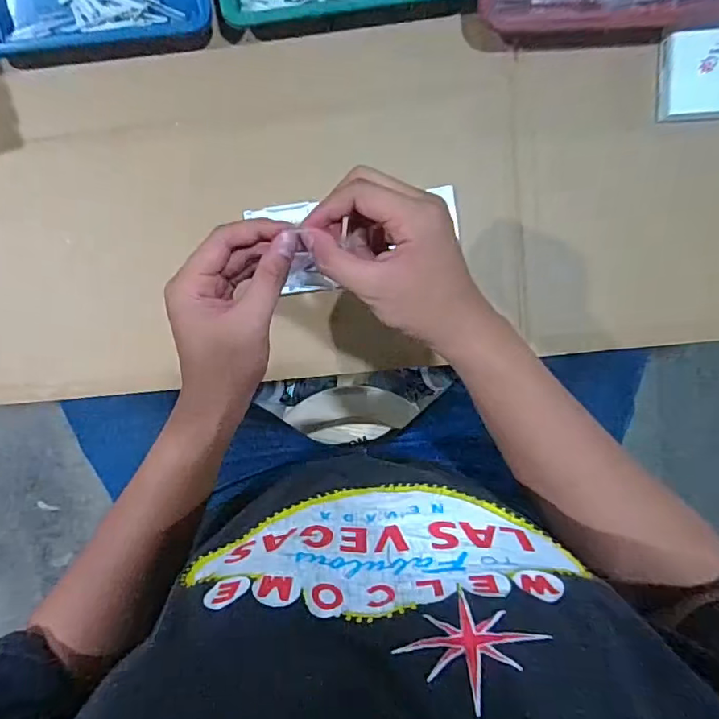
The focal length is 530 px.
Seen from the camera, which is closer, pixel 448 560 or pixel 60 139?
pixel 448 560

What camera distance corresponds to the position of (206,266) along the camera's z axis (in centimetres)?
34.6

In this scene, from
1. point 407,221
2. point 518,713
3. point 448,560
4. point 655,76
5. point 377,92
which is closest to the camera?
point 518,713

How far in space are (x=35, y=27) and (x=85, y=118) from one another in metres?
0.09

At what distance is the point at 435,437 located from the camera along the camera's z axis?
559 millimetres

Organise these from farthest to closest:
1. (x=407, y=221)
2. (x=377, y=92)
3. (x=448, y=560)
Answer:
(x=377, y=92)
(x=407, y=221)
(x=448, y=560)

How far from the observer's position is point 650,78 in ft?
1.72

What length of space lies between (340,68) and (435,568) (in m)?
0.52

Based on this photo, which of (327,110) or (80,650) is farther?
(327,110)

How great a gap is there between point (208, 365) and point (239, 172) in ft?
1.10

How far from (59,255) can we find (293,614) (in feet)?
1.56

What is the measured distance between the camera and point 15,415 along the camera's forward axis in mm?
1281

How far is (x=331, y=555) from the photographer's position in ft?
1.01

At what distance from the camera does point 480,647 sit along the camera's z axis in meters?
0.23

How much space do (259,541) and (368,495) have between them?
0.258 feet

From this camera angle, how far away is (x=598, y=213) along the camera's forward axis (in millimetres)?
547

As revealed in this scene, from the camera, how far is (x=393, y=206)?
33.1 centimetres

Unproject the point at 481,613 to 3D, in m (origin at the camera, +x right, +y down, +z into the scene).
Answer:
(0.056, 0.120, 0.252)

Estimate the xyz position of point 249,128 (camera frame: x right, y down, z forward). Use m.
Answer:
(-0.127, -0.259, 0.600)

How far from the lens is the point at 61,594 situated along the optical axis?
359 millimetres

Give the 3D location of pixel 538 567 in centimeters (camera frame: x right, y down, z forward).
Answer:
(9.6, 11.3, 29.4)

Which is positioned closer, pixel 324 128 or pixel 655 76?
pixel 655 76

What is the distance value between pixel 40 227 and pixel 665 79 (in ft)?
2.06
